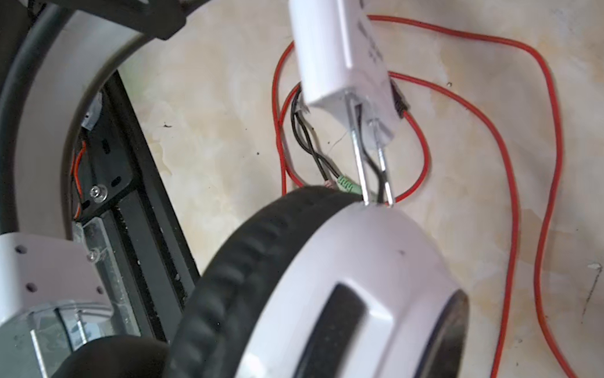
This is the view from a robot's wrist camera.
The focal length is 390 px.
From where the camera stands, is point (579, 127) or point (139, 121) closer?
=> In this photo, of point (579, 127) and point (139, 121), the one closer to the camera is point (579, 127).
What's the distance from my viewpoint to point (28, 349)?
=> The depth of point (28, 349) is 33.9 centimeters.
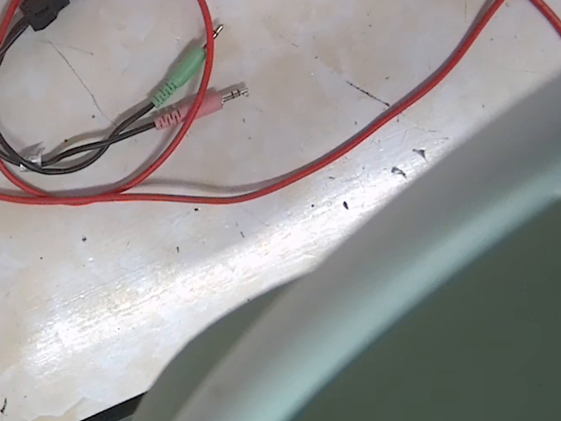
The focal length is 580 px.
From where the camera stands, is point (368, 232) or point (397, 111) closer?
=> In this photo, of point (368, 232) and point (397, 111), the one closer to the camera is point (368, 232).
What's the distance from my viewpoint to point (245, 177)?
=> The depth of point (245, 177) is 30.2 centimeters.
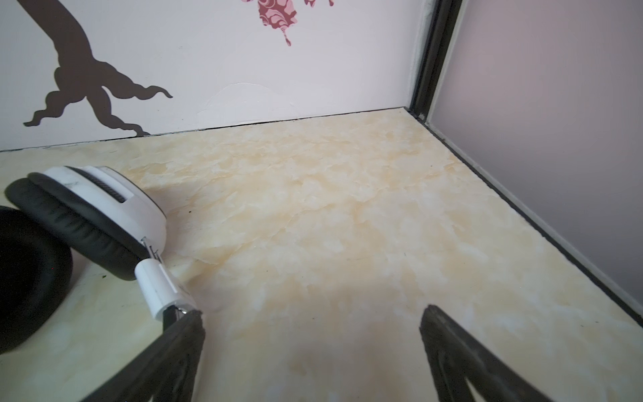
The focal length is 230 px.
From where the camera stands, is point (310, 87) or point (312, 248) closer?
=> In this photo, of point (310, 87) and point (312, 248), the one closer to the camera is point (312, 248).
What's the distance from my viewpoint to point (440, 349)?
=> The depth of point (440, 349) is 8.3 centimeters.
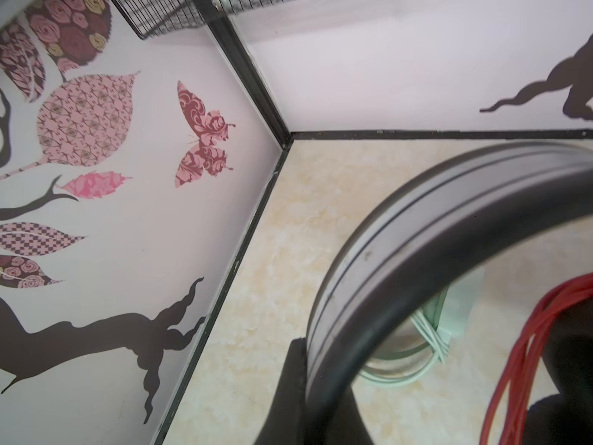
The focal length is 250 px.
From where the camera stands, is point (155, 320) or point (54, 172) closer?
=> In this photo, of point (155, 320) and point (54, 172), the one closer to the camera is point (54, 172).
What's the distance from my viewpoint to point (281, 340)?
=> The depth of point (281, 340) is 43.6 centimeters.
